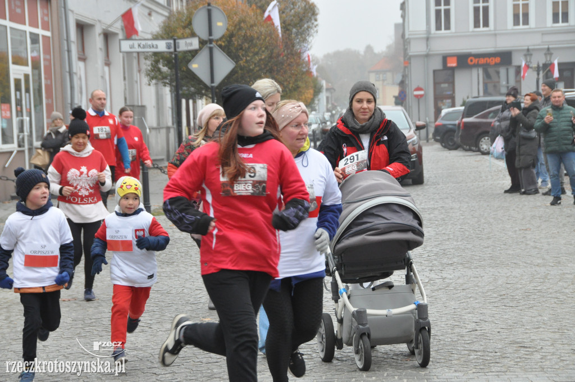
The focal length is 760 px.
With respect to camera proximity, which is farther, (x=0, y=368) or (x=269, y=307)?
(x=0, y=368)

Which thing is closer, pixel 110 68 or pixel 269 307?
pixel 269 307

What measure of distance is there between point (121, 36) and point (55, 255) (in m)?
22.0

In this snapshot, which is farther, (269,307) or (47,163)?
(47,163)

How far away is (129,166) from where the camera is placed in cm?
1065

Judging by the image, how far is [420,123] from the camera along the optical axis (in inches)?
651

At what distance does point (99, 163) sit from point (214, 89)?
15.3 ft

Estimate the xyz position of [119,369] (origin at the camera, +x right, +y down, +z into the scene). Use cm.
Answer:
(-111, 118, 502)

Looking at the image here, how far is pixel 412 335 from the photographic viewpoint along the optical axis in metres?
4.93

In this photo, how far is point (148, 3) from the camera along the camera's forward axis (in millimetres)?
29484

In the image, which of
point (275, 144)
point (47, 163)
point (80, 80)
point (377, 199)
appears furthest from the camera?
point (80, 80)

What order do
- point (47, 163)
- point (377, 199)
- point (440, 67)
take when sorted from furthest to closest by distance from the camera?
point (440, 67), point (47, 163), point (377, 199)

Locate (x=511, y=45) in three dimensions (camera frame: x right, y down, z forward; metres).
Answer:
(14.92, -9.72, 50.84)

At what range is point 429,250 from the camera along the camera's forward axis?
9.27m

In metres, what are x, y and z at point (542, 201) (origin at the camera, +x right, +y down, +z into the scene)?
(4.61, 0.19, 13.81)

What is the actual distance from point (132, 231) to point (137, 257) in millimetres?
196

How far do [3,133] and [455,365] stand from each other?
13.8 metres

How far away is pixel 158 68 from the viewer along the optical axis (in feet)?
83.4

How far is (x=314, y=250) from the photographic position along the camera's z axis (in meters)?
4.27

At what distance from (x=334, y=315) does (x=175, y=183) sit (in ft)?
9.50

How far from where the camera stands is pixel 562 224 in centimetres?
1095

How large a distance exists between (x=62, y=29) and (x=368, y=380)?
17039mm

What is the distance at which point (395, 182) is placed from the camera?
16.6 ft
